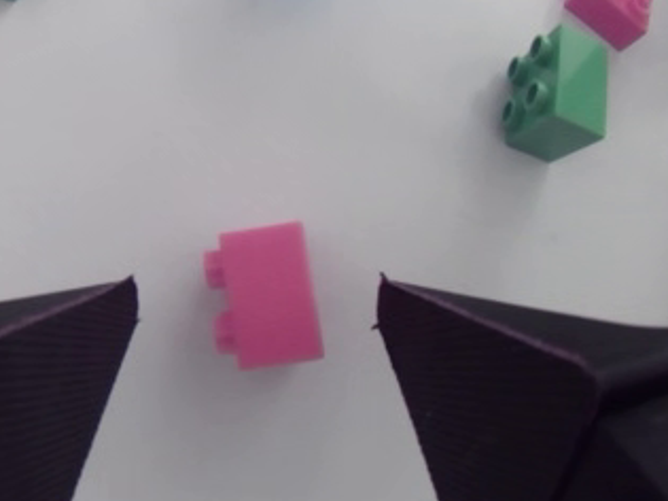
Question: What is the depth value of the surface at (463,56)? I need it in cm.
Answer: About 14.8 cm.

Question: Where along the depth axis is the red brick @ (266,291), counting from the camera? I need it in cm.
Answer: About 10.5 cm.

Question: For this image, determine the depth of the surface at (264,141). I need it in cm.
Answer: About 13.7 cm.

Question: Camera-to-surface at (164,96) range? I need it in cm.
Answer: About 13.3 cm.

